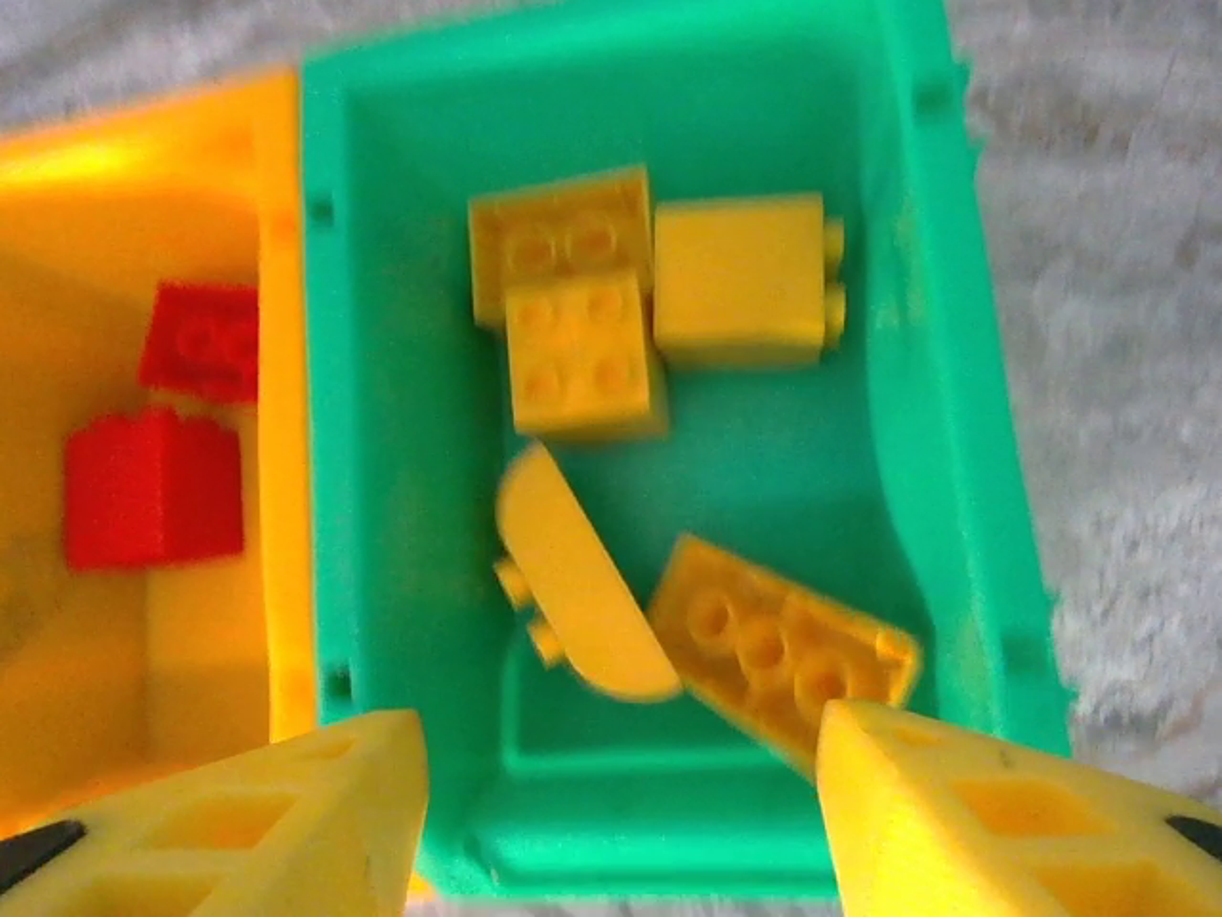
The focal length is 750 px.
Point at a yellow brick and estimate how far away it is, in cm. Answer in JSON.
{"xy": [583, 362], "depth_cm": 16.7}
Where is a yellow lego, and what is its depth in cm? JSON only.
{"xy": [760, 648], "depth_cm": 16.1}
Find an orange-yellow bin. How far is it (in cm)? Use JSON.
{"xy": [138, 677], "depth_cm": 22.5}
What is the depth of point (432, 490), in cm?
16.4
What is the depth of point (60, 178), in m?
0.167
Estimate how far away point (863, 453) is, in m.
0.188
